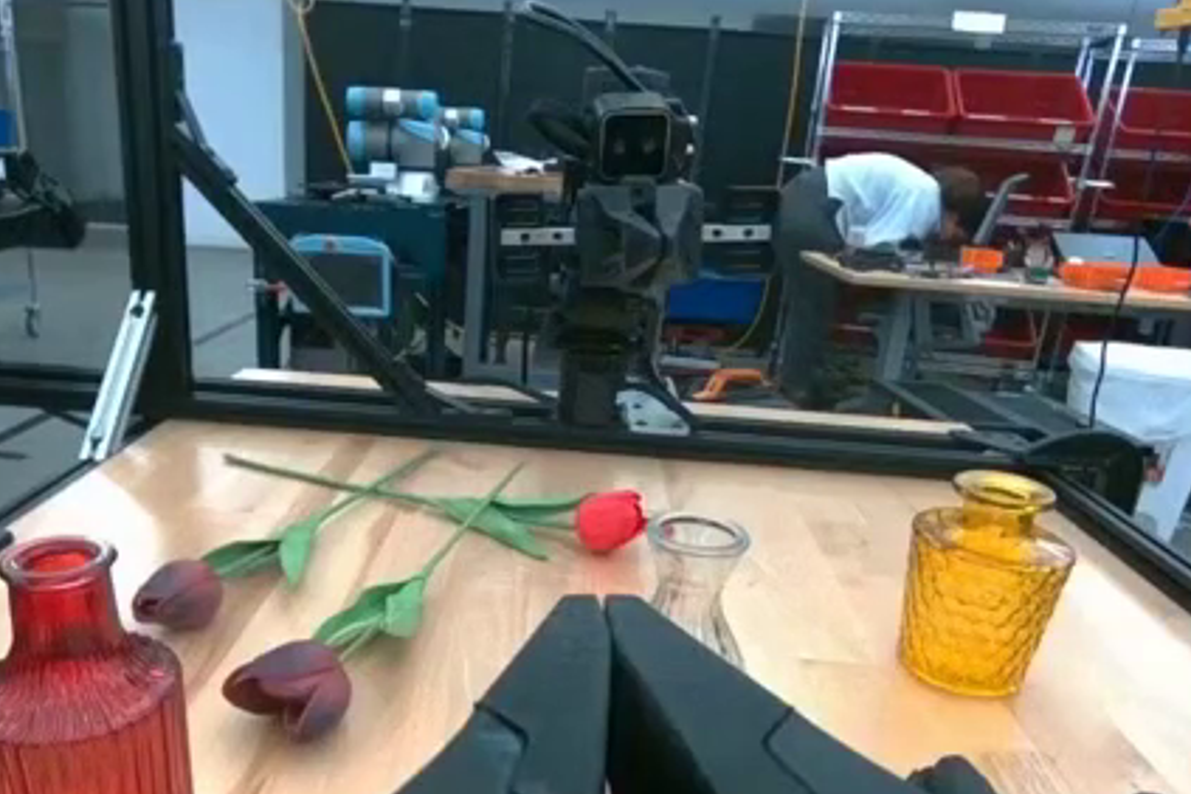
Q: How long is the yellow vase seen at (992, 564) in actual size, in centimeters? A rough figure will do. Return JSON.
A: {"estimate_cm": 11}
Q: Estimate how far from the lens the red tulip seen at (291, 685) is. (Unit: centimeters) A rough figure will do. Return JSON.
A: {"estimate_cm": 37}
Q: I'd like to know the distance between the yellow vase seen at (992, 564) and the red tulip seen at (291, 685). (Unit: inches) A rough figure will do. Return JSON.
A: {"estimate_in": 13}
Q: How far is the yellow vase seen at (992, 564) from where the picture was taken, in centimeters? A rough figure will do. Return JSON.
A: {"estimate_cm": 42}
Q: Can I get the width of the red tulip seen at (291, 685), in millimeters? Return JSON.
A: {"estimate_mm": 42}
